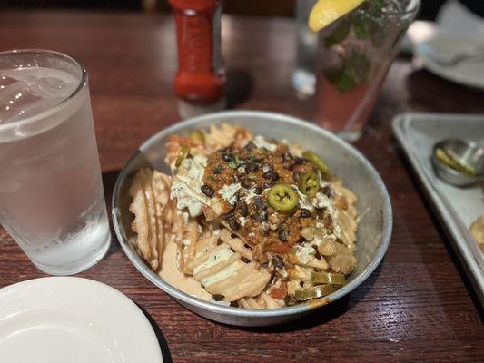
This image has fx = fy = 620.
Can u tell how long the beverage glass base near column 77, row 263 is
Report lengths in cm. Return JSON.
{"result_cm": 5.6}
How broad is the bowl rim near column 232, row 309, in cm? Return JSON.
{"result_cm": 20.1}
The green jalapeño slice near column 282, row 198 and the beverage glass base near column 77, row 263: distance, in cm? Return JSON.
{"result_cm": 17.2}
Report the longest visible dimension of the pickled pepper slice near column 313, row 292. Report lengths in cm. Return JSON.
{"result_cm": 3.0}
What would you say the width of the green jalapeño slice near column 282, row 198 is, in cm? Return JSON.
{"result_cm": 2.4}
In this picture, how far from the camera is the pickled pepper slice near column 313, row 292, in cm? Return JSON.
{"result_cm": 46.4}
